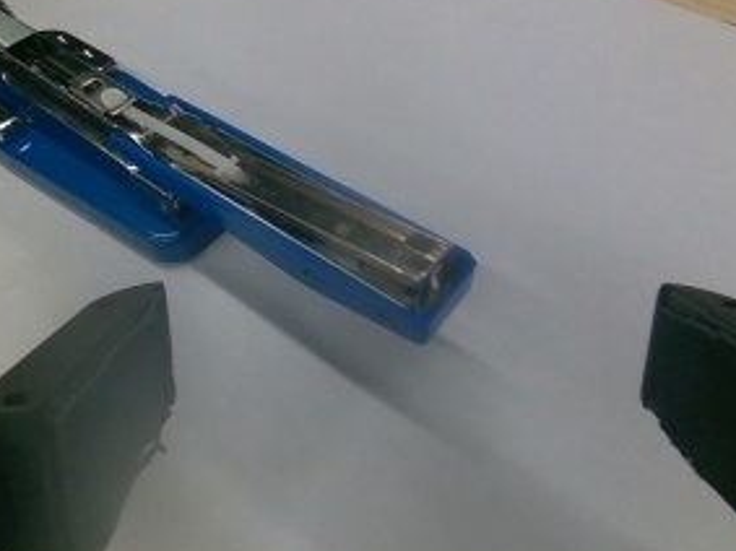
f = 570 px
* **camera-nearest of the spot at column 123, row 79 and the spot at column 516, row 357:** the spot at column 516, row 357
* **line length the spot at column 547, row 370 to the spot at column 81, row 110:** 6.5 inches
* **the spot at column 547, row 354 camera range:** 6.3 inches
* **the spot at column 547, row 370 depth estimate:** 6.2 inches
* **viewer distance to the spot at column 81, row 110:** 7.1 inches
